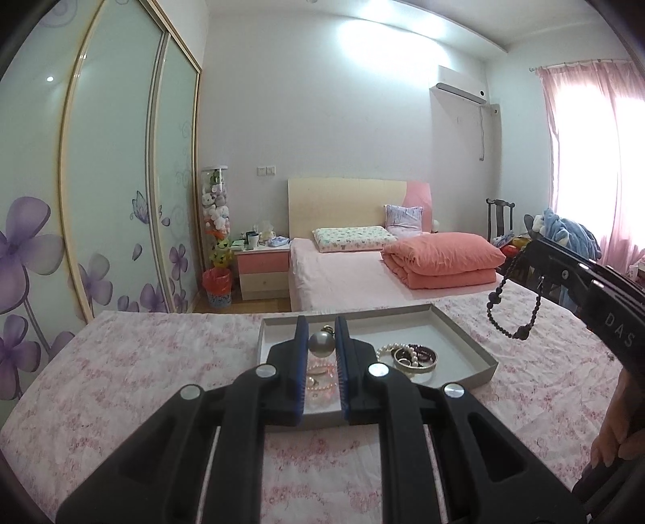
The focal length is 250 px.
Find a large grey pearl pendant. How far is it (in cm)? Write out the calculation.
Location: (320, 342)
Edge pixels: (320, 330), (323, 357)
Size in pixels = √((323 − 320)² + (357 − 330)²) = 27 px
Real size ≈ 1.4 cm
Depth = focal length × real size / size in pixels = 250 × 1.4 / 27 = 13.0 cm
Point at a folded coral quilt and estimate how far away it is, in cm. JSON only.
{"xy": [444, 258], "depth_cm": 124.3}
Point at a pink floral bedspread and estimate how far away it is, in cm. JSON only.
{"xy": [141, 363], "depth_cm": 30.1}
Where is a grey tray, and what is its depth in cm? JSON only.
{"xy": [480, 355], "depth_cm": 30.2}
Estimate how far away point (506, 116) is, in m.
2.026
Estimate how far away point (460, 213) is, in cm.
258.2
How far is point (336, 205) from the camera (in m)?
2.260
